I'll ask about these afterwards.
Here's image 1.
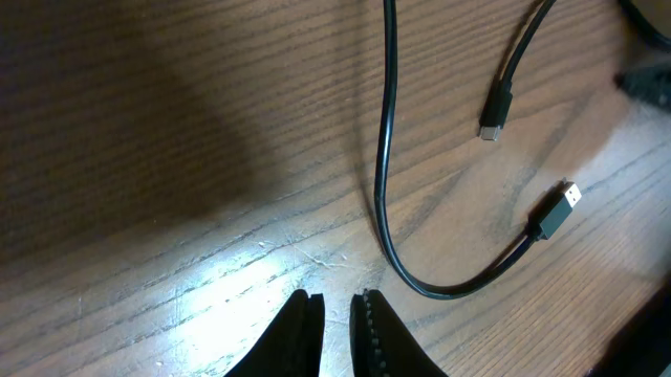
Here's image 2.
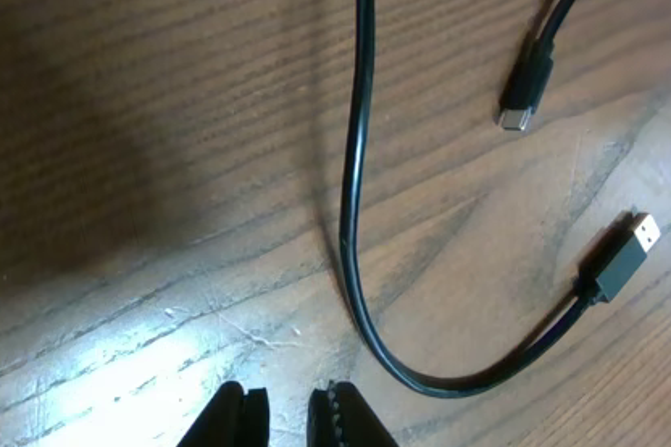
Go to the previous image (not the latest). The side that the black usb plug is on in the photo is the right.
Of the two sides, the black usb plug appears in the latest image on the right.
